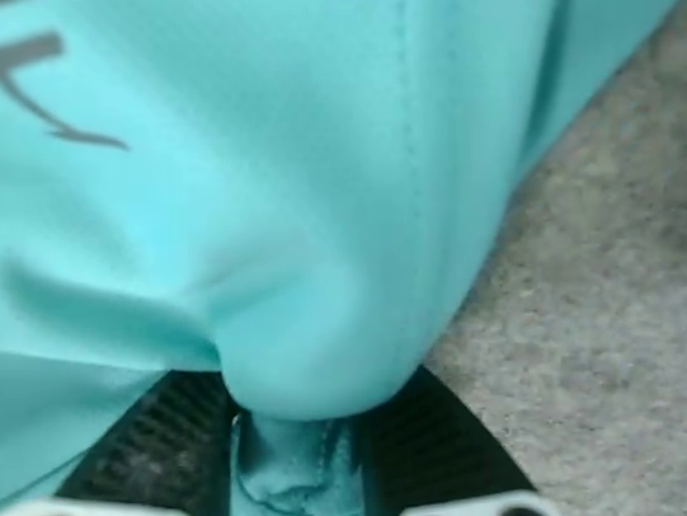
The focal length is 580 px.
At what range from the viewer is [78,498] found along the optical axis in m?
0.081

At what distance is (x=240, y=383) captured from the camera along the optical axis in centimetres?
10.9

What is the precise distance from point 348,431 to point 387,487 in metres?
0.025

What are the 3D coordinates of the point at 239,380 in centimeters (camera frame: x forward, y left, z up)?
(10.9, 2.0, -2.3)

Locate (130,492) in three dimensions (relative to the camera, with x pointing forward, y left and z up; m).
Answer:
(0.082, 0.030, -0.033)

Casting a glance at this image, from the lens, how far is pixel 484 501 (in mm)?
79

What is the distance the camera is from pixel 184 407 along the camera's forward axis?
100 mm

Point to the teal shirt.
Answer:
(263, 214)

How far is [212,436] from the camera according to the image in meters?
0.095

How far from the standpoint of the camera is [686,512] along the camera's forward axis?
0.160 meters

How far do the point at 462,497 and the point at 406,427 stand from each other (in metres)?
0.017

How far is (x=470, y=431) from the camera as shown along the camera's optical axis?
0.096 m

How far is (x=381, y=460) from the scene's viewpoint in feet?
0.300
